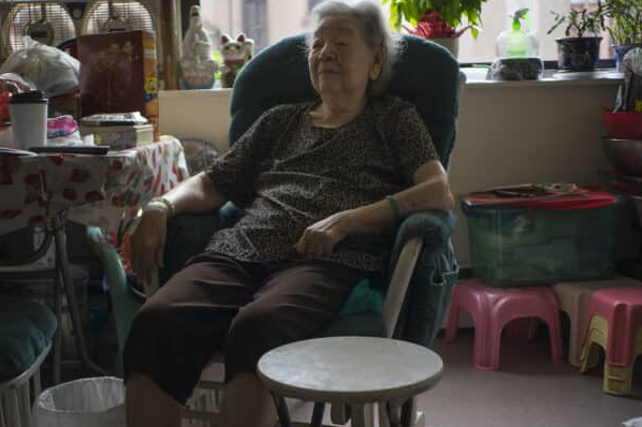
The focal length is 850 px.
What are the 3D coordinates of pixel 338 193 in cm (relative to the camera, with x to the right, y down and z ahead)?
(4, -5, 204)

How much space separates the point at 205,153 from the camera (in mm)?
3082

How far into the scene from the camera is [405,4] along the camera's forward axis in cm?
321

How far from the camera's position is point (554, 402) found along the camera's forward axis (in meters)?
2.60

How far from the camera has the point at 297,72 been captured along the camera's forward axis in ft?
7.75

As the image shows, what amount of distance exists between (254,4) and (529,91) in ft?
3.74

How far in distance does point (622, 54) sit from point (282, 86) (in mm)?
1722

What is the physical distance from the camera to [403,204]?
193cm

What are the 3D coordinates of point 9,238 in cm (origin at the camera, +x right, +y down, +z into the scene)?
(-104, 8, 277)

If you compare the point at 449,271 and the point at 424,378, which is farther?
the point at 449,271

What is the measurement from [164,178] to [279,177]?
45 cm

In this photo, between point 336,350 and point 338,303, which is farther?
point 338,303

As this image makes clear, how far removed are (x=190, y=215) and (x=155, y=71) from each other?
63 cm

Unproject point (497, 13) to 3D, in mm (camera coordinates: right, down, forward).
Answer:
(725, -822, 3590)

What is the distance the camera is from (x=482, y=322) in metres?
2.96

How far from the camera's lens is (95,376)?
257 cm

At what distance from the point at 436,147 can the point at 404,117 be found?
0.17m

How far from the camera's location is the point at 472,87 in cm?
330

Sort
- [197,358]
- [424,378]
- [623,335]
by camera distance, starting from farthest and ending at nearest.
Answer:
[623,335], [197,358], [424,378]

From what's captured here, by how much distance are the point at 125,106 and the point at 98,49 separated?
0.18 metres

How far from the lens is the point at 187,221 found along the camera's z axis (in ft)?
6.82

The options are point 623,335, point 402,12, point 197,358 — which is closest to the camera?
point 197,358

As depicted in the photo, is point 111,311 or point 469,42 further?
point 469,42
